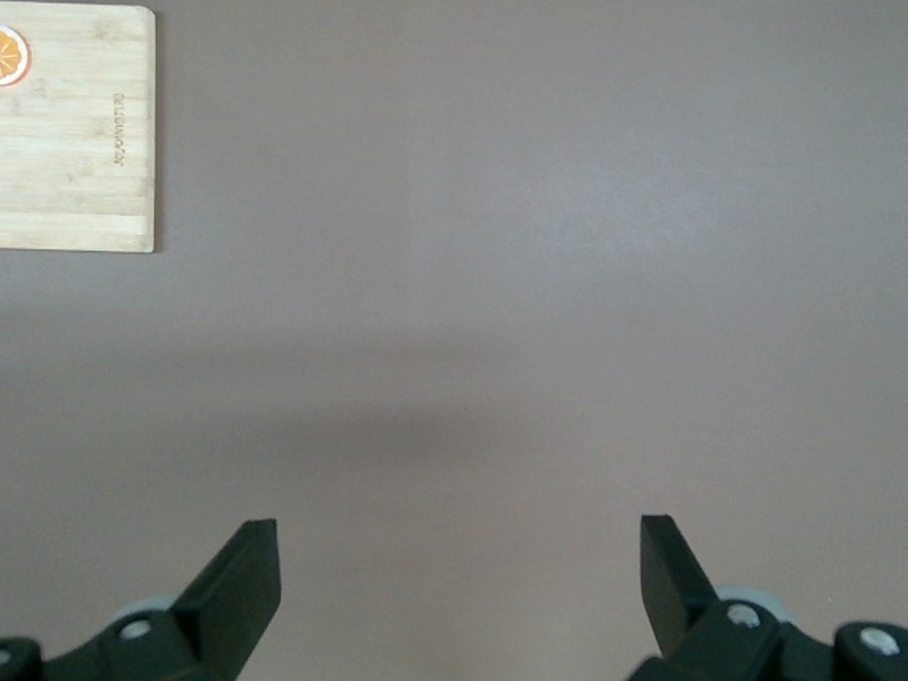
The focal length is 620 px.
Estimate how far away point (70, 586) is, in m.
0.64
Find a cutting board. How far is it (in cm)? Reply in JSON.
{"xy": [72, 65], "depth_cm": 59.3}
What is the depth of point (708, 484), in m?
0.62
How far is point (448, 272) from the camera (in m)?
0.61
